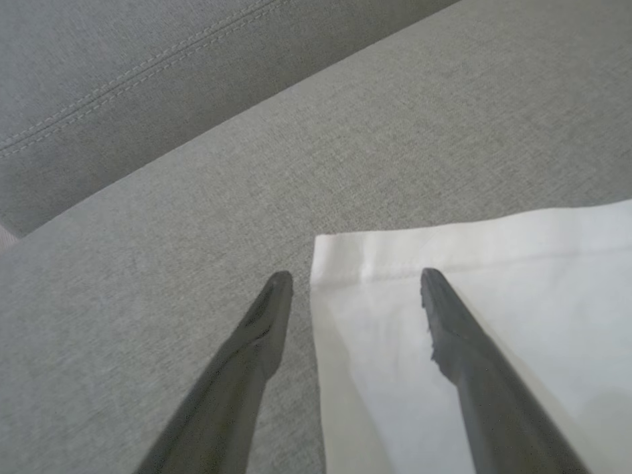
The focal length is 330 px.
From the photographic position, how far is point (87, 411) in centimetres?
11.7

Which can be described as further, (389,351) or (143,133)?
(143,133)

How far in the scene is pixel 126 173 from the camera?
0.900 feet

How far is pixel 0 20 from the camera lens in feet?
0.869

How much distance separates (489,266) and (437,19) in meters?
0.161

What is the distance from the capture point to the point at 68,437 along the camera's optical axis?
0.114 meters

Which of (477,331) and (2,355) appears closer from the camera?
(477,331)

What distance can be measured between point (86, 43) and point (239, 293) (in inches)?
9.62

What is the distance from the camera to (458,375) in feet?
0.235

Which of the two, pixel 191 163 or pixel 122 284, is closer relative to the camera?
pixel 122 284

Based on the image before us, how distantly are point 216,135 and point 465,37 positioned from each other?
141 millimetres

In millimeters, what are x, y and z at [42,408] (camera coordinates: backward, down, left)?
(-122, 62, 98)

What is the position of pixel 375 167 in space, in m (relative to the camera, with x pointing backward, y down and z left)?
(-0.135, -0.029, -0.025)

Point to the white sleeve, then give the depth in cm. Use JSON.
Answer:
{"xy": [529, 298], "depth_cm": 9.7}

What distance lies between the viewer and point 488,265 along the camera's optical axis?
0.105 m

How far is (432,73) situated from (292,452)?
0.170 meters

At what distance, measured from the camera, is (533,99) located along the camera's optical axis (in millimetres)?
133

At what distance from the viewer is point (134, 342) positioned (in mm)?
125
